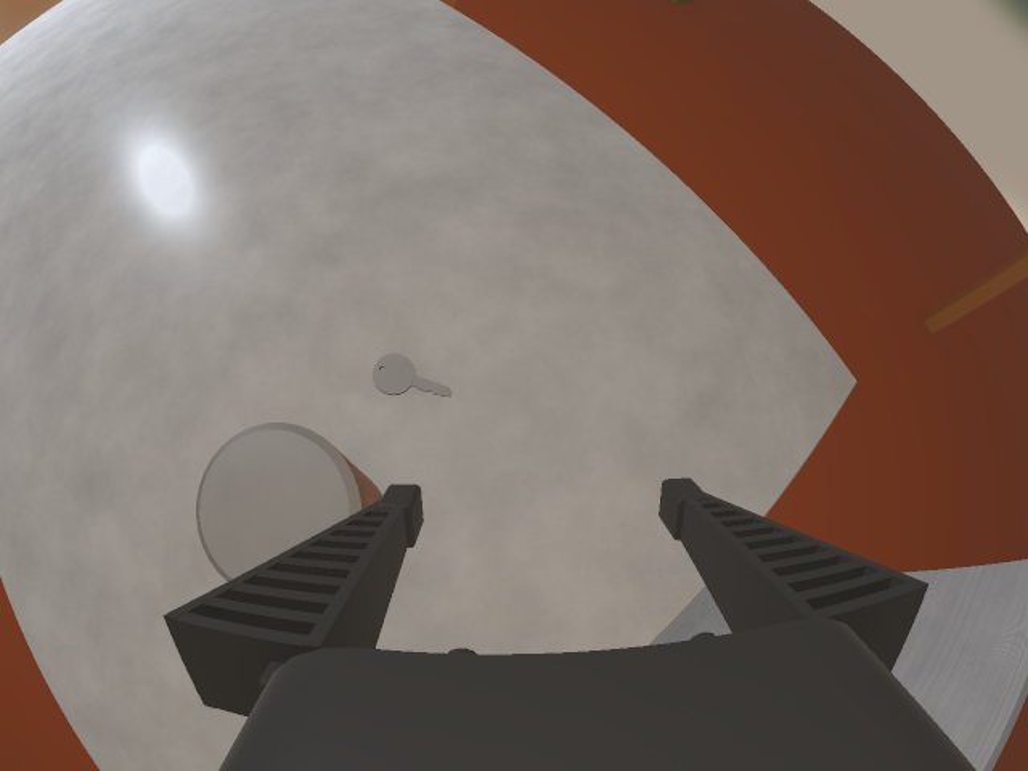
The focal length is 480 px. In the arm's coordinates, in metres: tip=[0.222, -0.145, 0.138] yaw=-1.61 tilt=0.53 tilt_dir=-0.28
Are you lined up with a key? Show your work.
Key: pixel (402, 378)
Going straight down, the gripper lands at: (495, 523)
Offset right in the picture ≈ -0.061 m
Offset up in the picture ≈ 0.092 m
Picture right, in the arm's axes = (cos(yaw), sin(yaw)) = (cos(-1.61), sin(-1.61)) = (-0.039, -0.999)
Picture up, in the arm's axes = (-sin(yaw), cos(yaw)) = (0.999, -0.039)
Move = offset right × picture right + offset up × picture up = -0.061 × (-0.039, -0.999) + 0.092 × (0.999, -0.039) = (0.094, 0.057) m
Target = tip + move = (0.222, -0.145) + (0.094, 0.057) = (0.316, -0.088) m
Length of the move = √(0.094² + 0.057²) = 0.110 m
Lined up (within 0.02 m)? 0.110 ≥ 0.02, so no
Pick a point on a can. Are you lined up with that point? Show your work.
Can: pixel (273, 495)
Going straight down, the gripper lands at: (495, 523)
Offset right in the picture ≈ -0.099 m
Offset up in the picture ≈ 0.002 m
Picture right, in the arm's axes = (cos(yaw), sin(yaw)) = (cos(-1.61), sin(-1.61)) = (-0.039, -0.999)
Picture up, in the arm's axes = (-sin(yaw), cos(yaw)) = (0.999, -0.039)
Move = offset right × picture right + offset up × picture up = -0.099 × (-0.039, -0.999) + 0.002 × (0.999, -0.039) = (0.006, 0.099) m
Target = tip + move = (0.222, -0.145) + (0.006, 0.099) = (0.228, -0.046) m
Length of the move = √(0.006² + 0.099²) = 0.099 m
Lined up (within 0.02 m)? 0.099 ≥ 0.02, so no
